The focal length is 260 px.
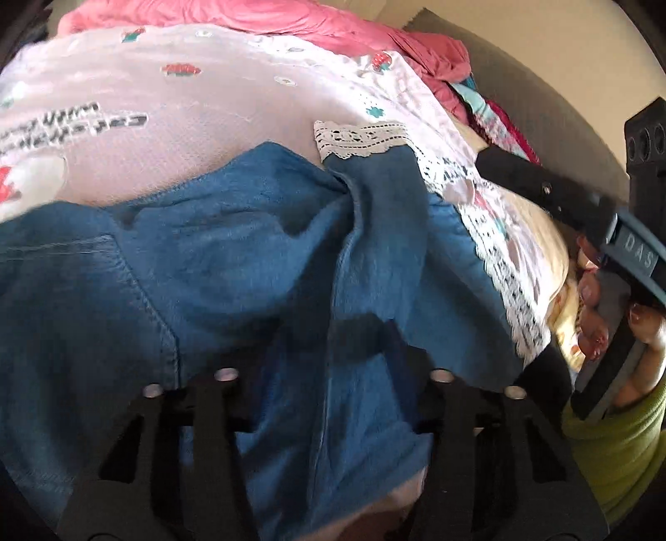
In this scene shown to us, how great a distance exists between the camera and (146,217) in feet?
0.322

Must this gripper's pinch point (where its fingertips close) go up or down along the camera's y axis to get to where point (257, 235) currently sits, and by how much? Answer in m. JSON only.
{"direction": "up", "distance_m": 0.050}

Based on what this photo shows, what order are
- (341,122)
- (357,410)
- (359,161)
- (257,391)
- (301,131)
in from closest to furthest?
(257,391) < (357,410) < (359,161) < (301,131) < (341,122)

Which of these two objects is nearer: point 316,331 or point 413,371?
point 413,371

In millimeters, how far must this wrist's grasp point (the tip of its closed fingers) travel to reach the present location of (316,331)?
17

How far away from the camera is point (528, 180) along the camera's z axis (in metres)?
0.087

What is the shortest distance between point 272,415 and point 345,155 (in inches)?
8.13

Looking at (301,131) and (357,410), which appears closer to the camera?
(357,410)

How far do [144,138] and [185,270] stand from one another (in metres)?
0.133

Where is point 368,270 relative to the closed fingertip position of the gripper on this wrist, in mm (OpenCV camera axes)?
(19, -32, 3)

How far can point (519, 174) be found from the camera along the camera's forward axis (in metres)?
0.089

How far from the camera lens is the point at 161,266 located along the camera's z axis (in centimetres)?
9.4

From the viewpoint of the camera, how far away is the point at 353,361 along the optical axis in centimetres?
11.0

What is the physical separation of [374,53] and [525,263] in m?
0.586

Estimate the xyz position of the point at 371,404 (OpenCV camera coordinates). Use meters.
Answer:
(0.019, 0.066, 0.108)

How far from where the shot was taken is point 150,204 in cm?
10.5

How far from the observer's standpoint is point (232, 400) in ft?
0.208

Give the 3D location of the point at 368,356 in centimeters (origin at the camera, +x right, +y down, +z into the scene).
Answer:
(1.7, 4.3, 11.4)

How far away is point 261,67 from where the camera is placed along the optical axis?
0.297m

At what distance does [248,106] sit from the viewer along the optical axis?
8.60 inches

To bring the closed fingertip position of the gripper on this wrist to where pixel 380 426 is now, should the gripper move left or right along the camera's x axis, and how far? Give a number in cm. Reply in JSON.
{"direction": "right", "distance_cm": 2.4}

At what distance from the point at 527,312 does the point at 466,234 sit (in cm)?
11.4

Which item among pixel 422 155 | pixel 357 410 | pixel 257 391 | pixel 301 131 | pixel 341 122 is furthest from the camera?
pixel 422 155

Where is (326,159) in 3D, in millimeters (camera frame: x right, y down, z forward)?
(-5, -91, 208)

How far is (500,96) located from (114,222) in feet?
5.742

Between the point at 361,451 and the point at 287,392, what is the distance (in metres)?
0.046

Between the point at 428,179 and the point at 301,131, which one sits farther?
the point at 428,179
